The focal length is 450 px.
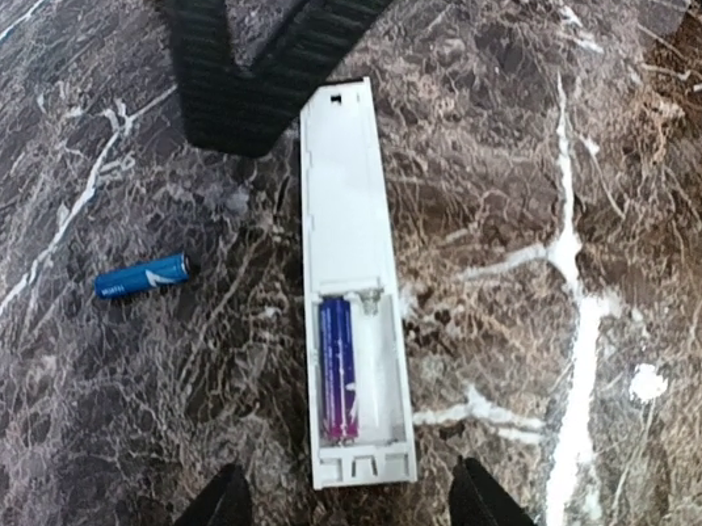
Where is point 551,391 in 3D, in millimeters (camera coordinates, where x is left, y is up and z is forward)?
(-69, -44, 140)

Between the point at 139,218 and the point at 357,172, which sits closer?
the point at 357,172

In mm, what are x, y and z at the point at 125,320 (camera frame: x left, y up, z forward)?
(91, -24, 165)

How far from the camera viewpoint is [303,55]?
0.214ft

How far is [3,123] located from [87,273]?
0.532ft

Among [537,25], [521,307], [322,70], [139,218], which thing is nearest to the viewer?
[322,70]

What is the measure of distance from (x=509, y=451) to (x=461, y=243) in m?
0.077

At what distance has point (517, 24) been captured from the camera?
216mm

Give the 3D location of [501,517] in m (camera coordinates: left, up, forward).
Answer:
(-0.027, -0.045, 0.068)

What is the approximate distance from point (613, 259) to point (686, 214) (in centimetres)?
5.0

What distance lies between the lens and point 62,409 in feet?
0.496

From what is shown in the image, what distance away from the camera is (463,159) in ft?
0.594

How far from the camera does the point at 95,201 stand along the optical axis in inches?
7.55

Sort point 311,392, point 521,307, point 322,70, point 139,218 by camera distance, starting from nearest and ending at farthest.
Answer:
point 322,70 → point 311,392 → point 521,307 → point 139,218

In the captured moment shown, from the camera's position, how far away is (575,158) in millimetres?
177

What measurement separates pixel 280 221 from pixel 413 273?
0.186ft

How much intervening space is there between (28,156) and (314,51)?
0.237 m

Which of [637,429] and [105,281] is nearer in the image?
[637,429]

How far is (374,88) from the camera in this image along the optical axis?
0.202 meters

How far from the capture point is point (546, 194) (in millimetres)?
171

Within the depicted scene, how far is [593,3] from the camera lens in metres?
0.222

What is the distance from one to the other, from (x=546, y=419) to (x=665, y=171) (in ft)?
0.419

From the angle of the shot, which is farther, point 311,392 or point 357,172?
point 357,172
